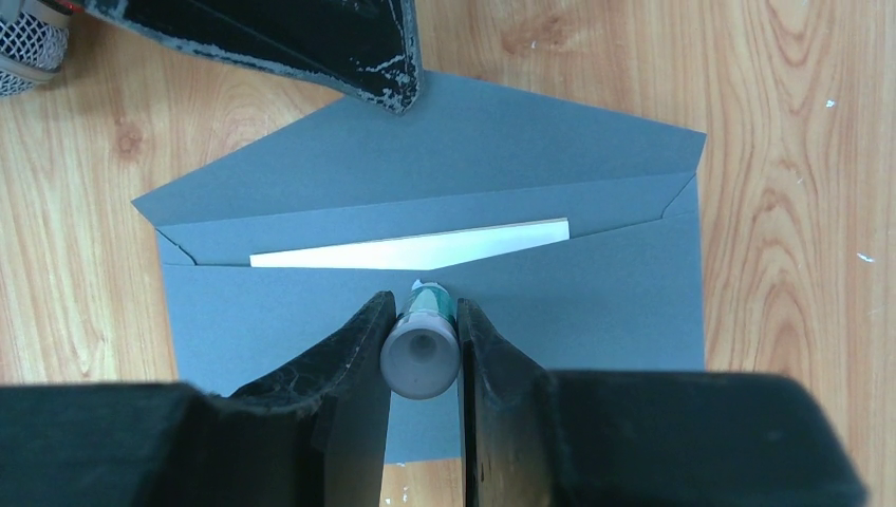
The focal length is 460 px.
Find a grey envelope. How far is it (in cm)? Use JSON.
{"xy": [499, 155], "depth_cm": 18.0}
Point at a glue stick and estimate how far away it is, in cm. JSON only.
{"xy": [421, 351], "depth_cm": 10.9}
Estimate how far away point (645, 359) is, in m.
0.188
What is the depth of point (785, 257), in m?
0.184
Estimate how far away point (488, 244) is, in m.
0.184
